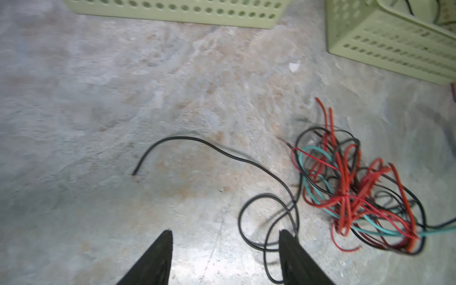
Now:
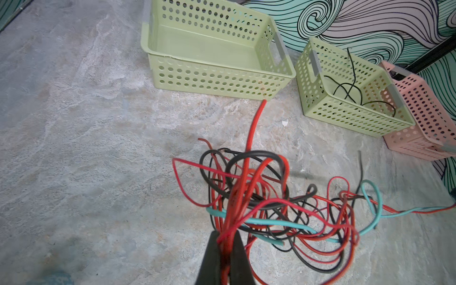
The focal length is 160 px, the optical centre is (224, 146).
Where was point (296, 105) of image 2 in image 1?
[317, 34]
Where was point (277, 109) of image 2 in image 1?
[285, 43]
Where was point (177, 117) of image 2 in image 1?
[111, 63]
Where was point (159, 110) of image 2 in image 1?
[81, 53]
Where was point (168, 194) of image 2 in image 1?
[96, 186]
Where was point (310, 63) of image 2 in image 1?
out of view
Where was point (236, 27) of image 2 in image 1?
out of view
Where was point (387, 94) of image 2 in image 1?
out of view
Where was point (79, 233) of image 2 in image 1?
out of view
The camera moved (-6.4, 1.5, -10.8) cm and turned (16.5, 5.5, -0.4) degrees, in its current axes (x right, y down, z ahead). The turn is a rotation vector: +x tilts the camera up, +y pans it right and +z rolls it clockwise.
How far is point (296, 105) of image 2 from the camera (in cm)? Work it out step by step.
In image 1: (317, 34)
Lens distortion: small, but non-square pixels can throw off triangulation
Depth by eye ≈ 43.1 cm
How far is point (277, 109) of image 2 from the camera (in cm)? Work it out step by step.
In image 1: (285, 43)
Lens distortion: small, but non-square pixels can throw off triangulation
Depth by eye ≈ 40.1 cm
